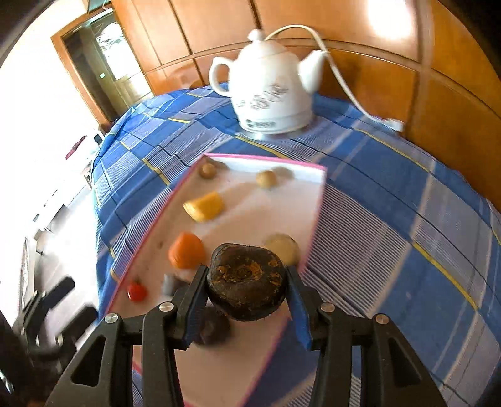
Need depth of the dark brown round fruit at (246, 277) from the camera. I need it in inches. A rough figure will do.
Approximately 4 inches.
Could you tell me the width of the dark brown round fruit at (246, 277)? I need it in inches. A rough figure will do.
About 2 inches.
Tell me how far into the scene the blue checked cloth sits, measured from the camera. I need it in inches. A rough figure will do.
Around 7 inches.
I want to know how far the tray is from the camera. I need it in inches. A rough figure will do.
It's roughly 6 inches from the lens.
what is distance of the white electric kettle to the camera
I need it in inches. A rough figure will do.
Around 10 inches.
